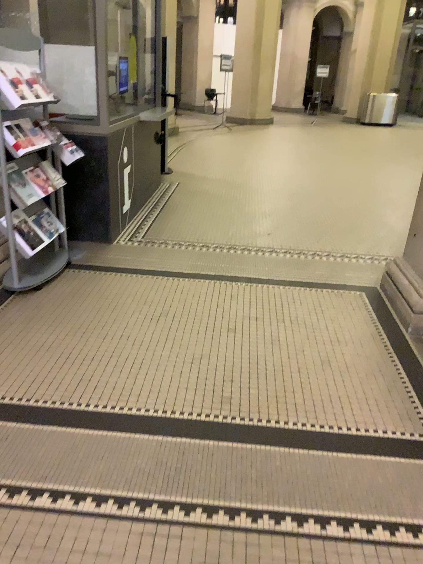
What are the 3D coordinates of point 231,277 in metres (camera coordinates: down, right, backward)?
(0.01, 0.16, -3.57)

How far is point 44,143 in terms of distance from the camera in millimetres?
3080

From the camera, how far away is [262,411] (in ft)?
7.19

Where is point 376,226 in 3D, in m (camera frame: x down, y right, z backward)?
(-0.51, 1.72, -4.83)

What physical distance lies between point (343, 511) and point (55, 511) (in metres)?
1.03

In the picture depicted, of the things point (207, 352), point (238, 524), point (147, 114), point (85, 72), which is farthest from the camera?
point (147, 114)

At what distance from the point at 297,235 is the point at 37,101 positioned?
263 cm

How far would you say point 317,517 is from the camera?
5.45 ft

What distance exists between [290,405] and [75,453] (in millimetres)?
1003

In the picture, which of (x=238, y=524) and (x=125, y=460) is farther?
(x=125, y=460)

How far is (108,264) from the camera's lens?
370 cm

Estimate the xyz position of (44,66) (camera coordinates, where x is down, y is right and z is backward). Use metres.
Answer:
(-1.51, -1.20, -3.36)

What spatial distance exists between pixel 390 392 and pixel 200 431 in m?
1.01

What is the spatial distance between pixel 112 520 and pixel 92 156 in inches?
119

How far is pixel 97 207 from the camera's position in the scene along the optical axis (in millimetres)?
4070

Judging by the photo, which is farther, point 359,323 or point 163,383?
point 359,323

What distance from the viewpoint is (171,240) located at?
4.31 meters

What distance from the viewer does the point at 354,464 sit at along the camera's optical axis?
6.27ft

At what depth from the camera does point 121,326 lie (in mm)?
2838

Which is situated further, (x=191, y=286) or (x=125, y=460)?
(x=191, y=286)

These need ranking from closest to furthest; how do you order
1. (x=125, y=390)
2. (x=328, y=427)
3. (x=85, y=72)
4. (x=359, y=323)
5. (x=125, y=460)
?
1. (x=125, y=460)
2. (x=328, y=427)
3. (x=125, y=390)
4. (x=359, y=323)
5. (x=85, y=72)

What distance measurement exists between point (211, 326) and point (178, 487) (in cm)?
123

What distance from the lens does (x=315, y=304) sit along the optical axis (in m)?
3.26
